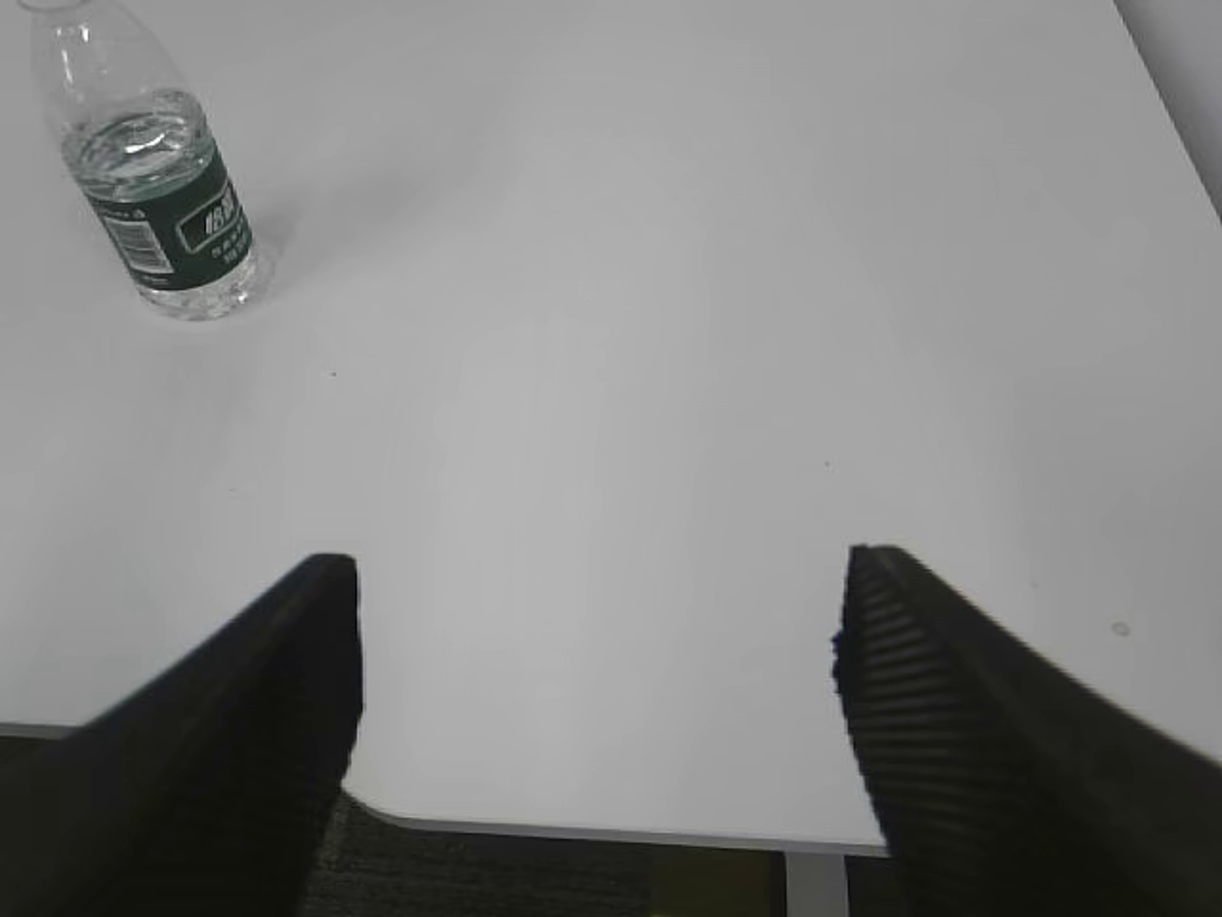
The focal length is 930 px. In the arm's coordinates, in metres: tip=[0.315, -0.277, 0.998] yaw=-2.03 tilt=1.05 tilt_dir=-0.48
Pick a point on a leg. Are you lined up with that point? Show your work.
Leg: at (812, 885)
Going straight down, the gripper lands at: (572, 914)
Offset right in the picture: about 0.095 m
Offset up in the picture: about 0.018 m
Picture right, in the arm's axes = (cos(yaw), sin(yaw)) = (cos(-2.03), sin(-2.03)) = (-0.443, -0.896)
Picture up, in the arm's axes = (-sin(yaw), cos(yaw)) = (0.896, -0.443)
Move = offset right * picture right + offset up * picture up = 0.095 * (-0.443, -0.896) + 0.018 * (0.896, -0.443) = (-0.026, -0.093) m
New position = tip + move = (0.315, -0.277) + (-0.026, -0.093) = (0.289, -0.370) m
Length of the move = sqrt((-0.026)^2 + (-0.093)^2) = 0.097 m
Lined up (within 0.02 m)? 0.097 >= 0.02, so no
